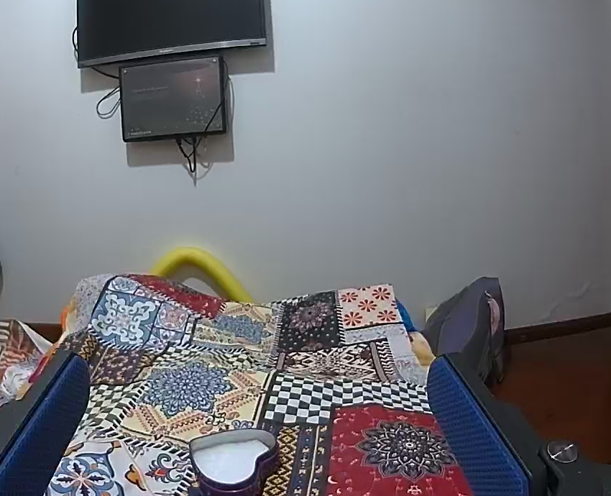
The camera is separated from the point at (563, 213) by one hundred seventy-one centimetres.
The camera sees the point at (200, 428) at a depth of fifty-one centimetres.
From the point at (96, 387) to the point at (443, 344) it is one hundred twenty-five centimetres.
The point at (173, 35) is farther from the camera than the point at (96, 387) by seventy-four centimetres.
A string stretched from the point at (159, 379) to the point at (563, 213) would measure one hundred seventy-eight centimetres.
